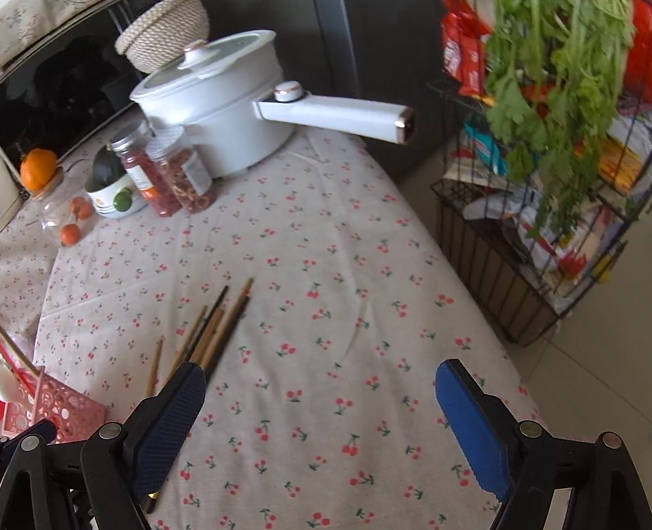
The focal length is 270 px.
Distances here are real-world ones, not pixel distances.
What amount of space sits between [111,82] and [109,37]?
10.7cm

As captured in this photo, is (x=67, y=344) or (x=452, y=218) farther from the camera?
(x=452, y=218)

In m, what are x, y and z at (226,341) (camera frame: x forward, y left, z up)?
(0.305, 0.101, -0.077)

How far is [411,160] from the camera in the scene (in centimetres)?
83.2

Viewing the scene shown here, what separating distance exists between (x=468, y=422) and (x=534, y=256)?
0.375 m

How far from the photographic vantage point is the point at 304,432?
23.5 cm

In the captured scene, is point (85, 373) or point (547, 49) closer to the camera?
point (547, 49)

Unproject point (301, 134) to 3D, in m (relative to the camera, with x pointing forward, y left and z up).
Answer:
(0.510, 0.040, 0.222)

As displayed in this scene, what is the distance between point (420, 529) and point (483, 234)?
412mm

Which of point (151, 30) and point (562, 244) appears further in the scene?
point (151, 30)

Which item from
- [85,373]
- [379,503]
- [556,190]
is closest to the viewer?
[379,503]

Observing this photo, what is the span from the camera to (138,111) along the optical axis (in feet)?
1.943

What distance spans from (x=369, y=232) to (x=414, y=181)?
555mm

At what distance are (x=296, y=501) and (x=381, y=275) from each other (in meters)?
0.223

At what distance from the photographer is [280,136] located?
468 millimetres

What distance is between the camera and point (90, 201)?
509mm

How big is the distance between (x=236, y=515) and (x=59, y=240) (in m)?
0.605

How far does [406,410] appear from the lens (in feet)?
0.752

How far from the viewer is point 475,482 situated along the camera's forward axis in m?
0.176

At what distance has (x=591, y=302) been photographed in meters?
0.547

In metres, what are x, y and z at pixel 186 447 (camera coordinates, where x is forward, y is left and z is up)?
(0.238, 0.129, -0.169)

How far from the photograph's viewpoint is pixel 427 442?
0.208 m

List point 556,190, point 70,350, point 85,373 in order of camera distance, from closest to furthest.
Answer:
point 556,190
point 85,373
point 70,350
